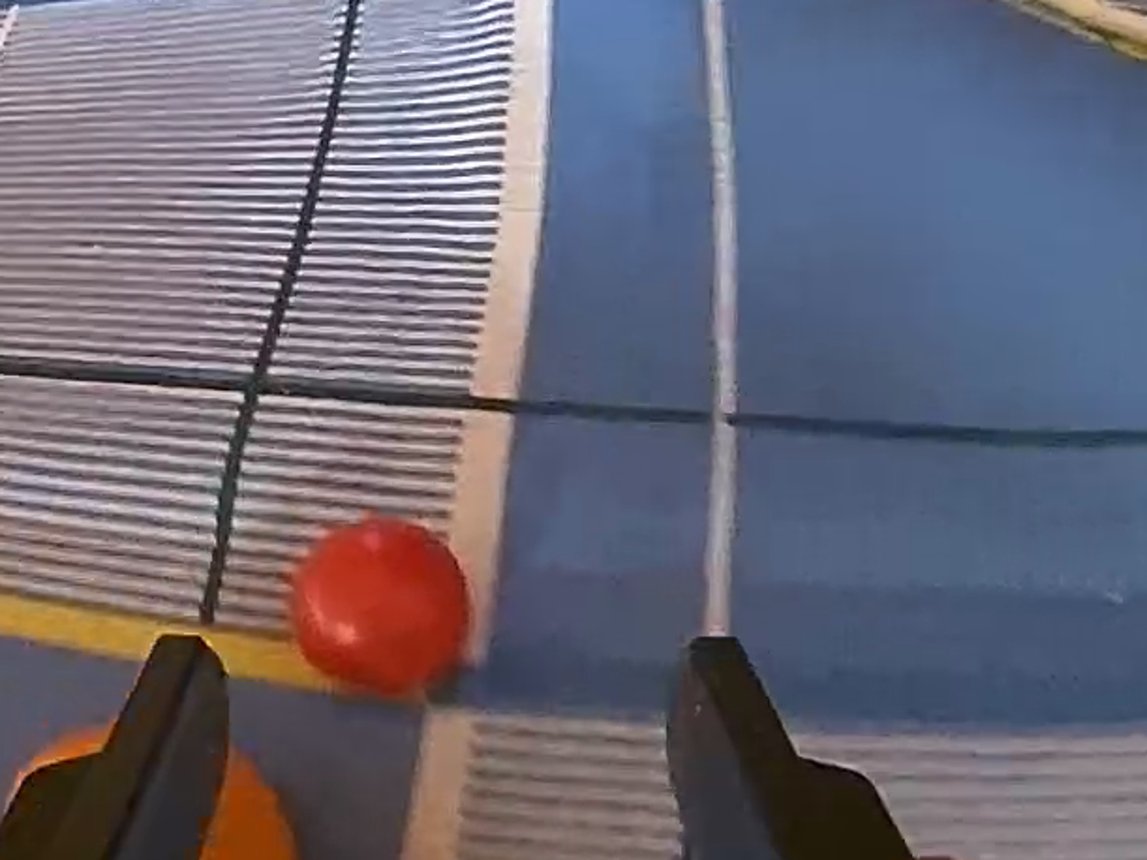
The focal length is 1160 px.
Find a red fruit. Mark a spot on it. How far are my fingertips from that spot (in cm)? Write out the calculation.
Where the fingertips would meet: pixel (454, 675), depth: about 12.9 cm
Red fruit: pixel (380, 599), depth: about 15.2 cm
Ahead = object depth - fingertip depth = 15.2 - 12.9 = 2.3 cm
Right of the fingertips: about -1.0 cm
Down from the fingertips: about -0.4 cm
Total distance = sqrt(ahead^2 + right^2 + down^2) = sqrt(2.3^2 + (-1.0)^2 + (-0.4)^2) = 2.5 cm
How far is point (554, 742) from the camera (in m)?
0.156
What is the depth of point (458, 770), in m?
0.156
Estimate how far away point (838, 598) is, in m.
0.160
